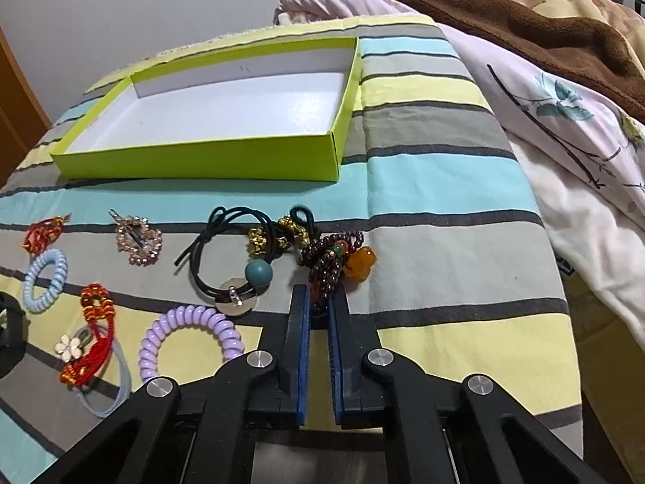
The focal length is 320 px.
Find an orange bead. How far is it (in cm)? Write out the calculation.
Pixel: (359, 265)
Opposite edges: (351, 278), (370, 248)
Size in pixels = √((370 - 351)² + (278 - 248)²) = 36 px
Actual size ≈ 1.6 cm
Depth = focal length · actual size / size in pixels = 320 · 1.6 / 36 = 14.2 cm
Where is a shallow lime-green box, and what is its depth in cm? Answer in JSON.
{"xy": [260, 109], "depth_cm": 25.4}
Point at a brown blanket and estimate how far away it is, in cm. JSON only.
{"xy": [516, 22], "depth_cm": 42.2}
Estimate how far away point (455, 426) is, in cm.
6.0
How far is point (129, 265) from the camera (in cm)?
17.3
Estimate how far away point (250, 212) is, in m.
0.18
